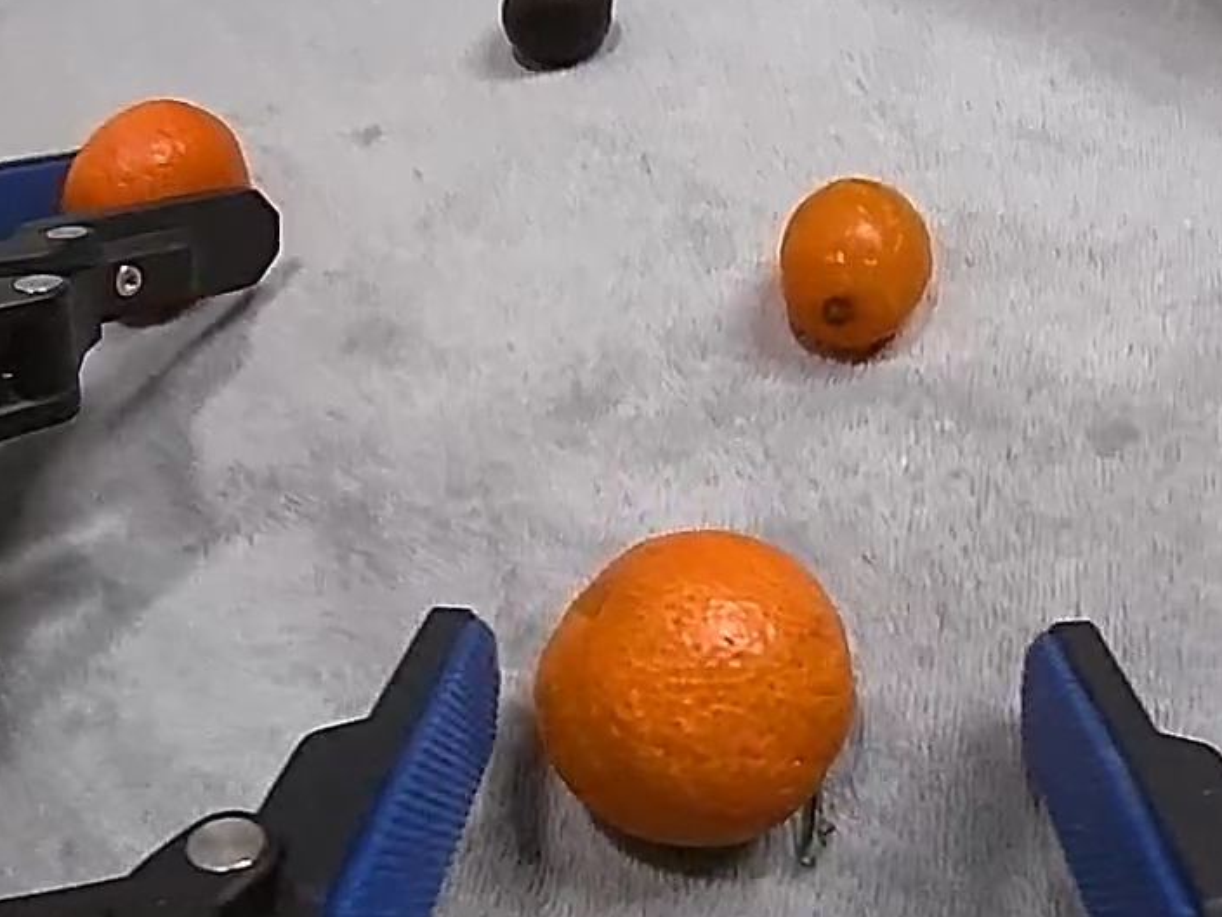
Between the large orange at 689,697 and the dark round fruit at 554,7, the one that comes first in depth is the large orange.
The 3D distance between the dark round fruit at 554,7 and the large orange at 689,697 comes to 15.9 centimeters.
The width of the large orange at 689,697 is 3.3 centimeters.
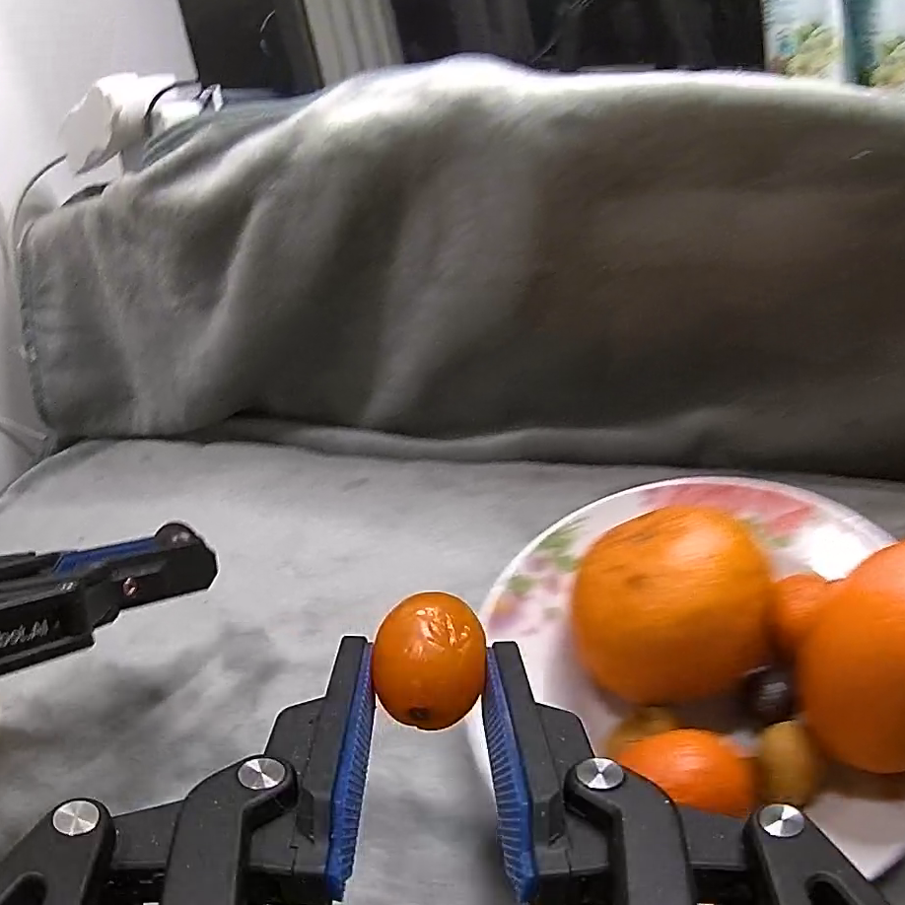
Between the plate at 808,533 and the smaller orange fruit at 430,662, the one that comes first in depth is the smaller orange fruit.
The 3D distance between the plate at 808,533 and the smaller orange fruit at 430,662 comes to 18.7 centimeters.
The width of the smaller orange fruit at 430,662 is 2.2 centimeters.
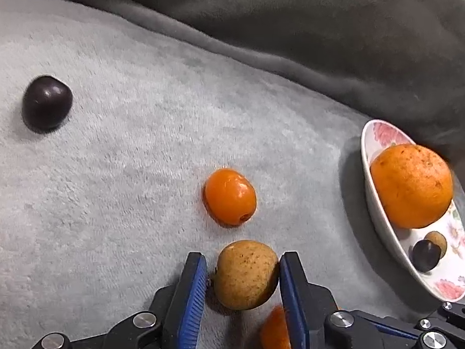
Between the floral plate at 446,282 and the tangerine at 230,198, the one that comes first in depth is the tangerine.
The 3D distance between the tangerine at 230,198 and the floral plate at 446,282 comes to 20.9 centimeters.
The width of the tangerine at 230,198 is 2.3 centimeters.
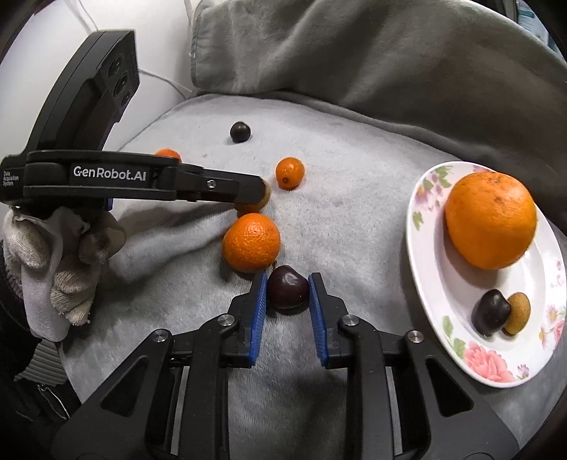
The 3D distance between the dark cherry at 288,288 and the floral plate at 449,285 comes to 10.4 centimeters.
